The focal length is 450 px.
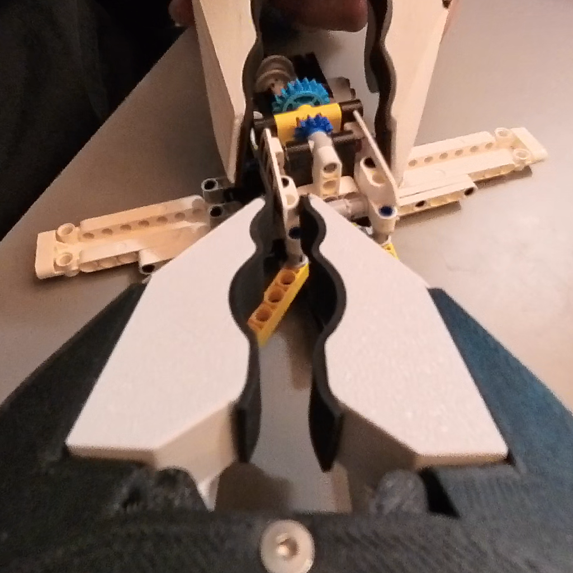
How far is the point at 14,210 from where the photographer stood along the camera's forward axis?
0.213 metres

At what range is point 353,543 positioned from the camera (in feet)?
0.177

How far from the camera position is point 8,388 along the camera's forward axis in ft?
0.579

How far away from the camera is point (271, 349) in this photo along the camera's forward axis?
0.182 metres

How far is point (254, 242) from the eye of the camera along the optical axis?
0.355 feet

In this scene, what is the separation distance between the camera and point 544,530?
2.32 inches

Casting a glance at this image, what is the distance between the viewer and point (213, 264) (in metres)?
0.101

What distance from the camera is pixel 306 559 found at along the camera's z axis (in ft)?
0.180

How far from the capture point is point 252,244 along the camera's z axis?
10.7cm
